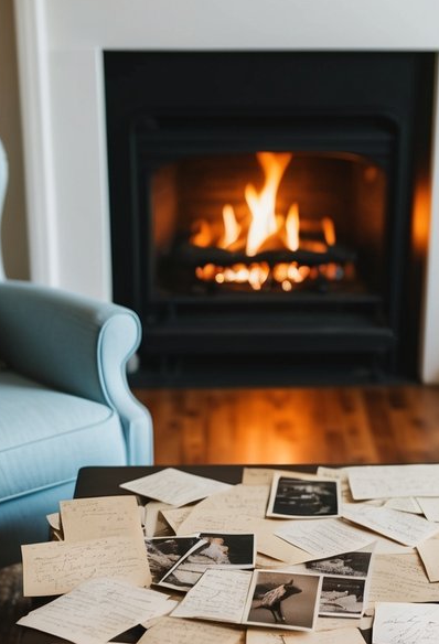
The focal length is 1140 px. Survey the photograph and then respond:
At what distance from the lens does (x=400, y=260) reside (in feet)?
11.6

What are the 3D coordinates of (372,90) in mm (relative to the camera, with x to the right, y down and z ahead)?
(454, -685, 3396)

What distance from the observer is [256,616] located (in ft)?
5.20

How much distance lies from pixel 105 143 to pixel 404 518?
1895 mm

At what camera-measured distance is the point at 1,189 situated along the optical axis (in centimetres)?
267

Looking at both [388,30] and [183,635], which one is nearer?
[183,635]

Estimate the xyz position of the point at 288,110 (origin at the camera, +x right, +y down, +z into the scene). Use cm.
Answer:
(21, -63, 341)

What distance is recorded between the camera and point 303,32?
10.8 feet

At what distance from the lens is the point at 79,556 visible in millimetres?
1744

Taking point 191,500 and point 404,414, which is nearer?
point 191,500

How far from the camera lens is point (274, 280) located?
145 inches

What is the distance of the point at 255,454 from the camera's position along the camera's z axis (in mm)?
3083

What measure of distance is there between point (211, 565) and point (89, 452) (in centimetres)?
61

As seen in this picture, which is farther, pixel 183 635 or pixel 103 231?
pixel 103 231

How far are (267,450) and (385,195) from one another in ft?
3.05

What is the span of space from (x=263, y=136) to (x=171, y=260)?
536 millimetres

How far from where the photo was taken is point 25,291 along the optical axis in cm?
255

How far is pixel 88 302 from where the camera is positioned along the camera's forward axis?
2.43 metres

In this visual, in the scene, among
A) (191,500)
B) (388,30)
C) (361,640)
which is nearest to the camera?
(361,640)

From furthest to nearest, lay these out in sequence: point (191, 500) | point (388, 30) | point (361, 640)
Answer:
1. point (388, 30)
2. point (191, 500)
3. point (361, 640)

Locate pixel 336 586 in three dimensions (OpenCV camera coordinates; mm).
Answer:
(173, 389, 1660)

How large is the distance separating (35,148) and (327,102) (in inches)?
34.1

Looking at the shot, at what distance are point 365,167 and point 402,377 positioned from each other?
686 millimetres
